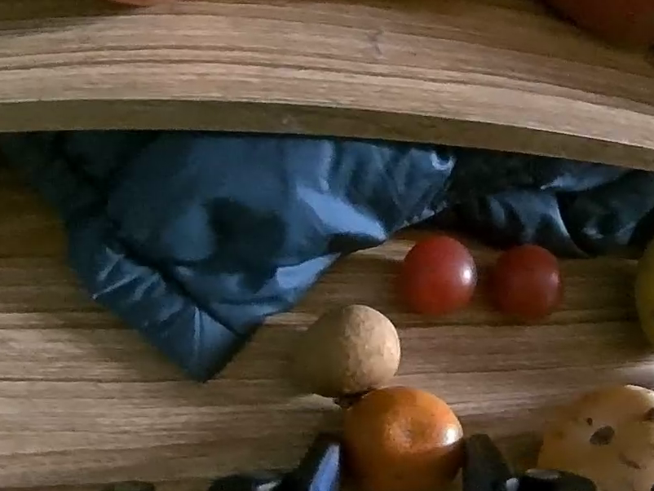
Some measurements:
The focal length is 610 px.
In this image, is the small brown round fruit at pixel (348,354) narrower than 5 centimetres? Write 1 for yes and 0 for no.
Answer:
1
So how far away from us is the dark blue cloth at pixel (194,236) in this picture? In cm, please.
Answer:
15.2 centimetres
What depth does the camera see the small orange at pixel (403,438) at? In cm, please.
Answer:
15.2 centimetres
